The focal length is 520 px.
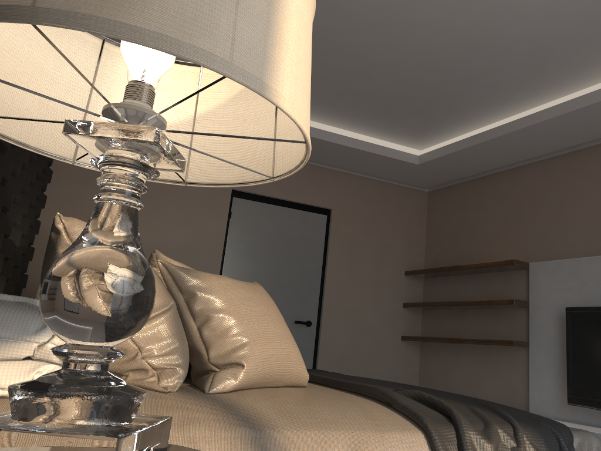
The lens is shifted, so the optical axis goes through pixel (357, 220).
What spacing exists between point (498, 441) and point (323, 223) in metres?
3.75

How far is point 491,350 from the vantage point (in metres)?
4.53

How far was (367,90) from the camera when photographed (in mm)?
3931

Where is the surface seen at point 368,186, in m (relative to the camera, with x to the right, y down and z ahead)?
(0.12, -0.35, 5.34)

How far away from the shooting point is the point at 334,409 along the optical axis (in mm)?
1454

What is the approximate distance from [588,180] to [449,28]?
1.83 meters

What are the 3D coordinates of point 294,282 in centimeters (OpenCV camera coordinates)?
(-59, 59, 485)

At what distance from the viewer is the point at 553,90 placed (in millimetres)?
3719

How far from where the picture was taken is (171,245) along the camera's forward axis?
4377 mm

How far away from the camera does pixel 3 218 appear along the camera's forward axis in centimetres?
262

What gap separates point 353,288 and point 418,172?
130cm

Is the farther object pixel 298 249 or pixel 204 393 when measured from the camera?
pixel 298 249

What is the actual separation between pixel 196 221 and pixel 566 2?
3276 mm

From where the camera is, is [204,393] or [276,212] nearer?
[204,393]

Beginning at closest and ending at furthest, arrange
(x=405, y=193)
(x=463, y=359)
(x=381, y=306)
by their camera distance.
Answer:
(x=463, y=359) → (x=381, y=306) → (x=405, y=193)

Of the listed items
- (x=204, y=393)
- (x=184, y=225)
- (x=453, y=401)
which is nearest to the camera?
(x=204, y=393)

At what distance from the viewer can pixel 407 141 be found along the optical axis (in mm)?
4824

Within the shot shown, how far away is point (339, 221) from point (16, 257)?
8.98 feet

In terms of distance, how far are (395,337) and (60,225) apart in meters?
4.14

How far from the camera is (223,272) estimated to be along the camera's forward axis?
15.0ft

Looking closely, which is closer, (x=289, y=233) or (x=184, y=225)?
(x=184, y=225)

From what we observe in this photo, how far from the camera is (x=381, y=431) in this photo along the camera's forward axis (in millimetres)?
1364

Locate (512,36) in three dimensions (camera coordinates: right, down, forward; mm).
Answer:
(944, -1118, 3145)
